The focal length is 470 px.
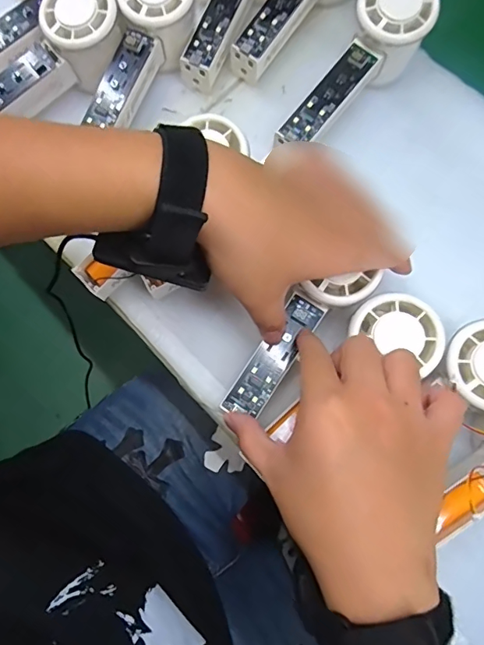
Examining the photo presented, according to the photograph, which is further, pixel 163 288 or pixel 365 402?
pixel 163 288

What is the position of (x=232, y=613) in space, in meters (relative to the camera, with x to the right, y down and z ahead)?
(-0.010, 0.286, 0.454)

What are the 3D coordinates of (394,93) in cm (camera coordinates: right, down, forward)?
(12.6, -19.1, 42.0)

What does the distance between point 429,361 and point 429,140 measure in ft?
0.726

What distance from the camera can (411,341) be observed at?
0.306 m

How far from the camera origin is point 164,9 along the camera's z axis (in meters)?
0.353

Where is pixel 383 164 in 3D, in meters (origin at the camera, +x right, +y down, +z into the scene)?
(0.116, -0.131, 0.416)

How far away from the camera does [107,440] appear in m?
0.480

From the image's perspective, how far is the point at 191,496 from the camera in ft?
1.551

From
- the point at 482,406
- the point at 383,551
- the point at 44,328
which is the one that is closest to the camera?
the point at 383,551

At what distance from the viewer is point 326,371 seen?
0.270 metres

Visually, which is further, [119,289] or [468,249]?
[468,249]

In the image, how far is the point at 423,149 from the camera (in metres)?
0.426

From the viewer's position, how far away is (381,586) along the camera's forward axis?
0.217 meters

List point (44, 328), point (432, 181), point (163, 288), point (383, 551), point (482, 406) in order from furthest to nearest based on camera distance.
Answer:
1. point (44, 328)
2. point (432, 181)
3. point (163, 288)
4. point (482, 406)
5. point (383, 551)

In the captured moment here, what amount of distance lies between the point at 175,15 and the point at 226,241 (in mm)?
220

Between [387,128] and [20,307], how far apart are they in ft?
2.883

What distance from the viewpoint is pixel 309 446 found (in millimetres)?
245

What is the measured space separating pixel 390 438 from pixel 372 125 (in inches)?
11.20

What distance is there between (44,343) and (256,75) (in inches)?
33.54

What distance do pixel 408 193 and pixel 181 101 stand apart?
0.681 feet

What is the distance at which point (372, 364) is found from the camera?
0.883 feet

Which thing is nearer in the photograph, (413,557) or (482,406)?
(413,557)
